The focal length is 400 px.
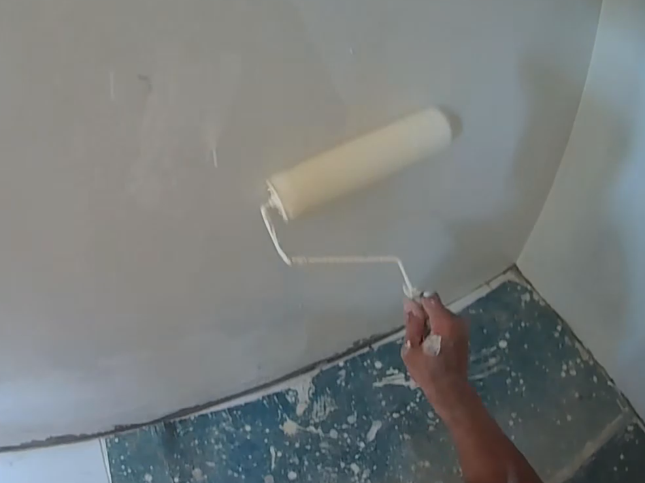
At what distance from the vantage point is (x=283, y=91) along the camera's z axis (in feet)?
1.252

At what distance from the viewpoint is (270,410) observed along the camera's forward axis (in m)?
0.782

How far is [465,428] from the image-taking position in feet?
1.388

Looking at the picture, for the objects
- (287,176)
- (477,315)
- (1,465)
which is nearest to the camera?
(287,176)

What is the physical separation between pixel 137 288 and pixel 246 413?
436 mm

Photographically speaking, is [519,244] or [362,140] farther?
[519,244]

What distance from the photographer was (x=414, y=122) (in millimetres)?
459

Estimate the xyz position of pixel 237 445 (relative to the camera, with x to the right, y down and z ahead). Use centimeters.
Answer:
(-15.7, 41.5, 72.3)

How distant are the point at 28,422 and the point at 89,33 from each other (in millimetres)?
727

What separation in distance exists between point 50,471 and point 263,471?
1.522 ft

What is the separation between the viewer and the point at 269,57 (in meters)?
0.352

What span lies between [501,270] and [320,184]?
815 mm

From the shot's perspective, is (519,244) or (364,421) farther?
(519,244)

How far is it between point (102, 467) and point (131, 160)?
67.4 centimetres

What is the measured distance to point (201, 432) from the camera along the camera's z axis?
73.4 cm

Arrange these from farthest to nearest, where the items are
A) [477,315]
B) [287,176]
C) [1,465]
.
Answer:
[477,315] > [1,465] > [287,176]

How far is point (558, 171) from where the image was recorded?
827 millimetres

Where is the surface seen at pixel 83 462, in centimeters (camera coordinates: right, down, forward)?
(-47.5, 48.8, 64.4)

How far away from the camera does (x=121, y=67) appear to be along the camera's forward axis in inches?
11.36

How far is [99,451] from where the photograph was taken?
66.0 centimetres

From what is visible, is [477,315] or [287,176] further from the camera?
[477,315]

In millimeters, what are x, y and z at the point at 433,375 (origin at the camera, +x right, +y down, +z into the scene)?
(133, 159, 444)

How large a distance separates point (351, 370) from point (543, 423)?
47.4 cm
